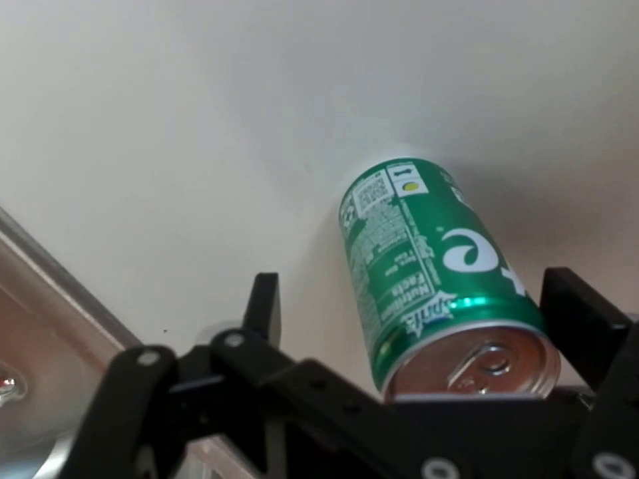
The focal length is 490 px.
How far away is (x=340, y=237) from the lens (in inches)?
8.66

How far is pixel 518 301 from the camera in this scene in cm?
14.1

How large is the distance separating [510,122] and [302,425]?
0.154 meters

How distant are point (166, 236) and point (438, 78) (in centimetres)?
12.9

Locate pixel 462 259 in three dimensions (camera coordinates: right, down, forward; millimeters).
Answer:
(43, 6, 149)

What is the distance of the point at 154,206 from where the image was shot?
0.667ft

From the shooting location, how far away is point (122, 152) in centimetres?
18.8

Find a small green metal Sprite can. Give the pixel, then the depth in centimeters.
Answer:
(440, 266), 14.7 centimeters

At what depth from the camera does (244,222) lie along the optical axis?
0.211 meters

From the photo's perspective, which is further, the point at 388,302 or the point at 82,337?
the point at 82,337

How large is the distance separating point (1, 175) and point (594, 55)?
0.230 m

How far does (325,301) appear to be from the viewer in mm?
241

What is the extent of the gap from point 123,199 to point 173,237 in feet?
0.086

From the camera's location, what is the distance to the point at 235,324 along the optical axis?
0.245m

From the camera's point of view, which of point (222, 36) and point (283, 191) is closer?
point (222, 36)

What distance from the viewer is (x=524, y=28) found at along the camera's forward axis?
17.3 cm

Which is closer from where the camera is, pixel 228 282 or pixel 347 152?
pixel 347 152

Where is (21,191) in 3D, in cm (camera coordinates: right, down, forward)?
(-11.9, -1.9, 19.5)
